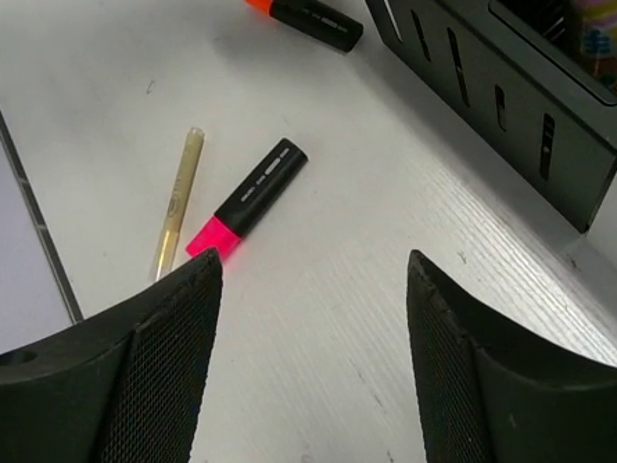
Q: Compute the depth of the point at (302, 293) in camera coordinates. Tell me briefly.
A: 35.8 cm, roughly.
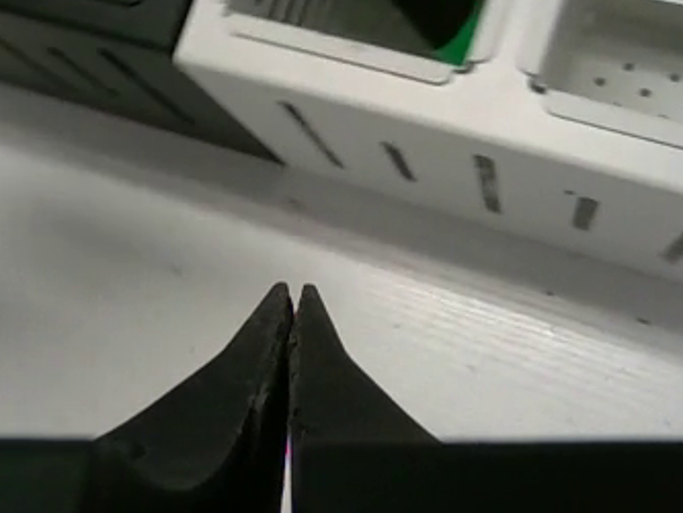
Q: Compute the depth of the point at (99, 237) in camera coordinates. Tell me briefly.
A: 37.3 cm, roughly.
